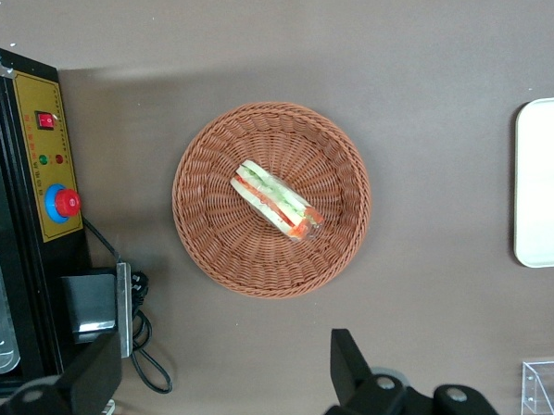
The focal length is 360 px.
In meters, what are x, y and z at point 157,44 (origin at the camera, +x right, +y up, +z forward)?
(-0.185, 0.252, 0.553)

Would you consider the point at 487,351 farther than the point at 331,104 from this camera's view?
Yes

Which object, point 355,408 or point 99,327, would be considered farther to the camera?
point 99,327

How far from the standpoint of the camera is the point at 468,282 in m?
0.592

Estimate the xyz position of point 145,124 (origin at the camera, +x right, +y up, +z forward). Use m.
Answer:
(-0.209, 0.132, 0.573)

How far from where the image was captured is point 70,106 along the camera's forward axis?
0.573 meters

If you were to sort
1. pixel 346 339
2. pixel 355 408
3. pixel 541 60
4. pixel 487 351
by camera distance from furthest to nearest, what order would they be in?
pixel 487 351, pixel 541 60, pixel 346 339, pixel 355 408

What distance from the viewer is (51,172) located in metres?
0.513

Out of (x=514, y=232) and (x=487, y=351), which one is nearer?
(x=514, y=232)

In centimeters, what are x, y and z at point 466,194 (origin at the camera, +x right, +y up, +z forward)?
(30.2, 2.0, 56.8)

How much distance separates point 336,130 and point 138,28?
1.122ft

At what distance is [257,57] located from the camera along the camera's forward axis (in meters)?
0.550

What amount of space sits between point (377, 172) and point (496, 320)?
0.326m

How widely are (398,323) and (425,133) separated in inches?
12.53

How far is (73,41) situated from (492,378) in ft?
2.917

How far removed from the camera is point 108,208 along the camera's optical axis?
598 millimetres

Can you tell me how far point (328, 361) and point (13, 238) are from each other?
51.1cm

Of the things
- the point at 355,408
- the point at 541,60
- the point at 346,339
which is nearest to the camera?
the point at 355,408

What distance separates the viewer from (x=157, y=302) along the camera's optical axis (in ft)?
2.037

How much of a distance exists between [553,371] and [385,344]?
29.1cm

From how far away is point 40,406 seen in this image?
0.093 metres

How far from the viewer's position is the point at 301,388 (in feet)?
2.085

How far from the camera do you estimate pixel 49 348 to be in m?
0.494
